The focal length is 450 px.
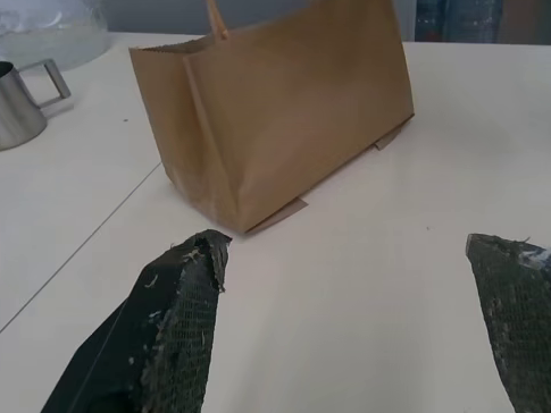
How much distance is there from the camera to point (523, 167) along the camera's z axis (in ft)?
1.105

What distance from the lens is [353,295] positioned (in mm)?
271

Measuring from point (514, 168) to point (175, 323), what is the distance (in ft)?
1.108

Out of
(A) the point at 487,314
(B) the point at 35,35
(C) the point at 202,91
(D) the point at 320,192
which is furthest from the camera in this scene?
(B) the point at 35,35

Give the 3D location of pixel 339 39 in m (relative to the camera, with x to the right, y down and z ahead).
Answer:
(0.047, -0.124, 0.330)

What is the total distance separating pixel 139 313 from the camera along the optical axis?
6.9cm

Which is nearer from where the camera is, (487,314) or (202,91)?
(487,314)

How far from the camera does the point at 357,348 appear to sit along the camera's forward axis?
242 millimetres

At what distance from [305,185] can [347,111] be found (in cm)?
6.8

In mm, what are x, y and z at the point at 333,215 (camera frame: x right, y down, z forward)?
(43, 6, 329)

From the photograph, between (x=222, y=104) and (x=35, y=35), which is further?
(x=35, y=35)

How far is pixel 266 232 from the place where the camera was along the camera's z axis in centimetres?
32.7

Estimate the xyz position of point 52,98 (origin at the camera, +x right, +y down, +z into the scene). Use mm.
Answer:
(-252, -123, 528)

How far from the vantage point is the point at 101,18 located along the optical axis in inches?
26.51

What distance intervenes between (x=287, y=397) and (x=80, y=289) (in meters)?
0.169

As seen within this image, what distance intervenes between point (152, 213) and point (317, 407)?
21.0 centimetres

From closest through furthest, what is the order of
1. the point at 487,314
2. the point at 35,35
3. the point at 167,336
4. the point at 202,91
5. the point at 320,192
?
1. the point at 167,336
2. the point at 487,314
3. the point at 202,91
4. the point at 320,192
5. the point at 35,35

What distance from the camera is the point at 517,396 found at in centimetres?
7.7

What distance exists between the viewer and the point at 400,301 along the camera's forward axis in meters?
0.262

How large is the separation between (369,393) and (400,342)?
35 millimetres

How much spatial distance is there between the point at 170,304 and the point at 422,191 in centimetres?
29.4

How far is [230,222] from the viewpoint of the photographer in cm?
32.2

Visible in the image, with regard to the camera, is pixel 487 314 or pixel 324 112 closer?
pixel 487 314
